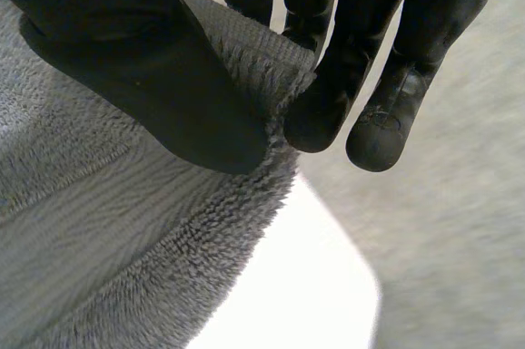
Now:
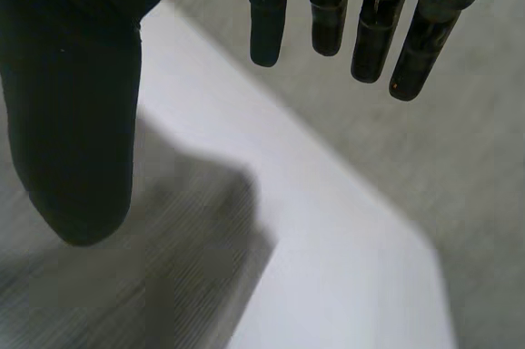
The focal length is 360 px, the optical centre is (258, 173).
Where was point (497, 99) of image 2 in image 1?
[461, 167]
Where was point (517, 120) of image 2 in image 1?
[475, 189]
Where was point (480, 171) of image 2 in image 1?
[435, 227]
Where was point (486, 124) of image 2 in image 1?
[448, 187]
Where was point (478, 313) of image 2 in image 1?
out of view
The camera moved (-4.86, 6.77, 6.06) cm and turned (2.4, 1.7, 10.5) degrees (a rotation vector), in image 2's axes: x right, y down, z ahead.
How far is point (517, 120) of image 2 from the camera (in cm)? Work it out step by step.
Match in image 1: (475, 189)
Lens distortion: small
Without the rotation = (475, 189) rotated by (-2.4, -1.7, -10.5) degrees = (461, 165)
Disparity in x = 461 - 517 = -56 px
Pixels from centre = 461 - 258 = 203 px
Depth = (focal length * move right - pixels from centre * move ahead) / disparity = (360 * (-4.86) - 203 * 6.06) / (-56) = (-1749.6 - 1230.18) / (-56) = -2979.78 / (-56) = 53.2 cm
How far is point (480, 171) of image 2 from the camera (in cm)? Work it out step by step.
Match in image 1: (435, 227)
Lens distortion: small
Without the rotation = (435, 227) rotated by (-2.4, -1.7, -10.5) degrees = (431, 210)
Disparity in x = 431 - 480 = -49 px
Pixels from centre = 431 - 258 = 173 px
Depth = (focal length * move right - pixels from centre * move ahead) / disparity = (360 * (-4.86) - 173 * 6.06) / (-49) = (-1749.6 - 1048.38) / (-49) = -2797.98 / (-49) = 57.1 cm
